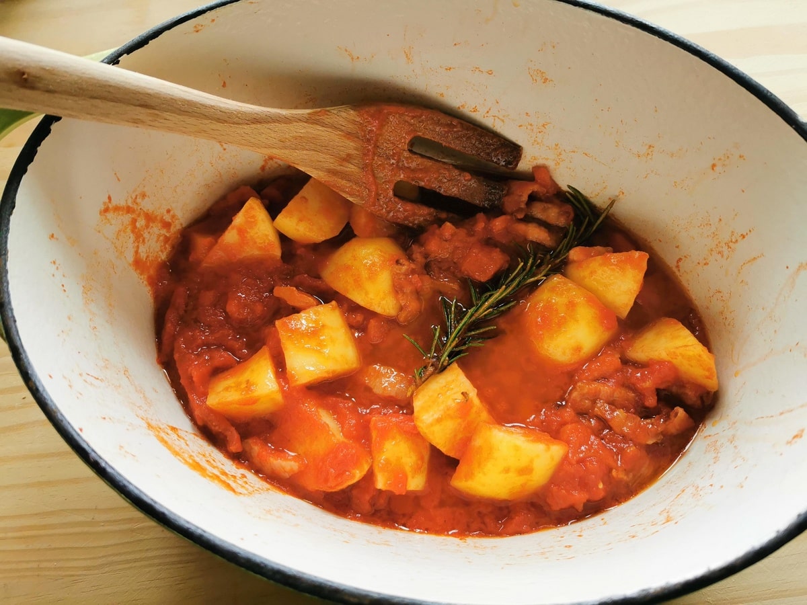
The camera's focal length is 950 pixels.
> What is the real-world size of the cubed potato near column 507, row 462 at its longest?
4.0 cm
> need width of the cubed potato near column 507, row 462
2.6 cm
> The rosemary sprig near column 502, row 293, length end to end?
9.7 cm
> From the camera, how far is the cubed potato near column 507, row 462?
31.7 cm
